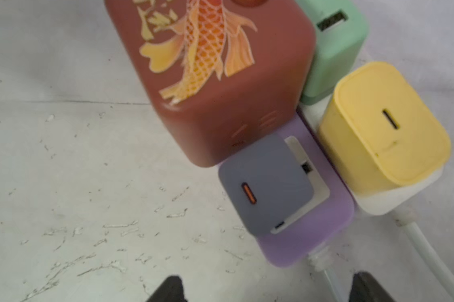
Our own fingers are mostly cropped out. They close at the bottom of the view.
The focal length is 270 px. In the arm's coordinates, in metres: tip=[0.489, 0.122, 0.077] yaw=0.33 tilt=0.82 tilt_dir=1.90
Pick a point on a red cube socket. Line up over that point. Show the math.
Red cube socket: at (217, 34)
Going straight down, the gripper lands at: (266, 275)
Gap right in the image ≈ -0.016 m
Gap up in the image ≈ 0.072 m
Image right, in the arm's axes = (cos(yaw), sin(yaw)) = (cos(0.33), sin(0.33)) = (0.946, 0.324)
Image up, in the arm's axes = (-sin(yaw), cos(yaw)) = (-0.324, 0.946)
Move = gap right · image right + gap up · image up = -0.016 · (0.946, 0.324) + 0.072 · (-0.324, 0.946) = (-0.038, 0.063) m
Goal = tip + move = (0.489, 0.122) + (-0.038, 0.063) = (0.451, 0.185) m
Distance to move = √((-0.038)² + 0.063²) = 0.074 m
Lined up before the move (within 0.02 m)? 0.074 ≥ 0.02, so no
